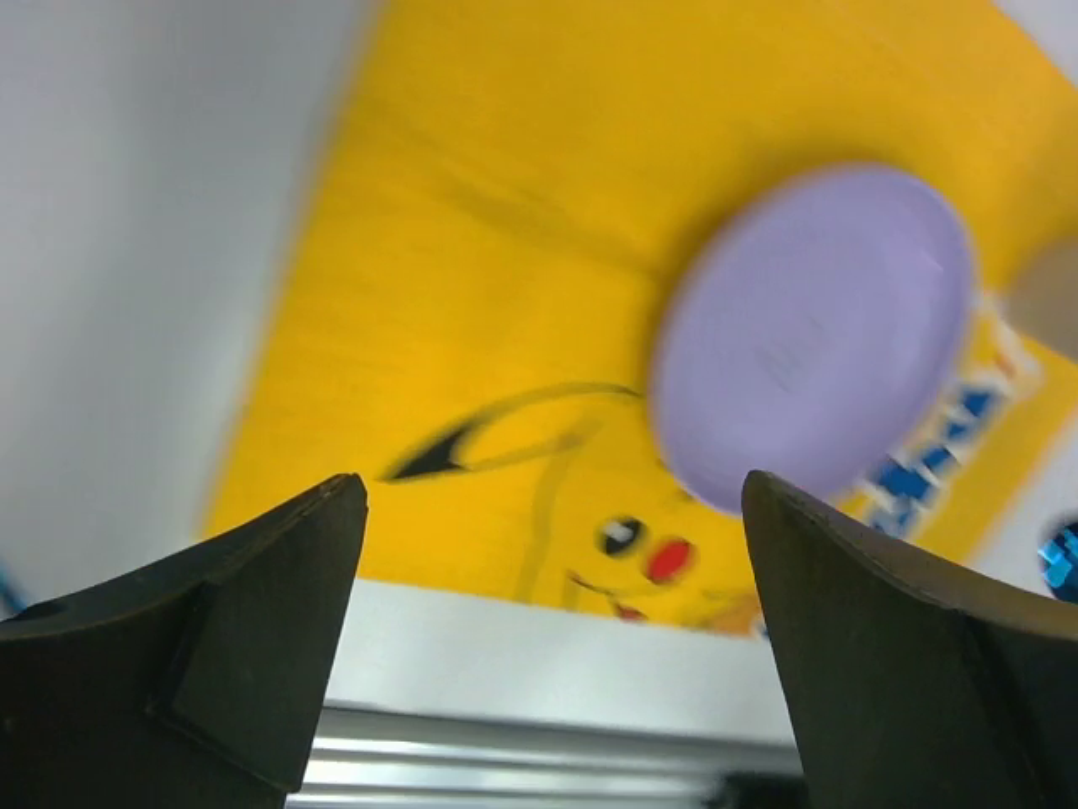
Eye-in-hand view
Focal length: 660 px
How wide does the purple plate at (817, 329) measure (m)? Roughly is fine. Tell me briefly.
For the purple plate at (817, 329), the width is 0.20 metres.
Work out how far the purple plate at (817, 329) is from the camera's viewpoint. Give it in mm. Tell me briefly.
The distance from the camera to the purple plate at (817, 329) is 352 millimetres.
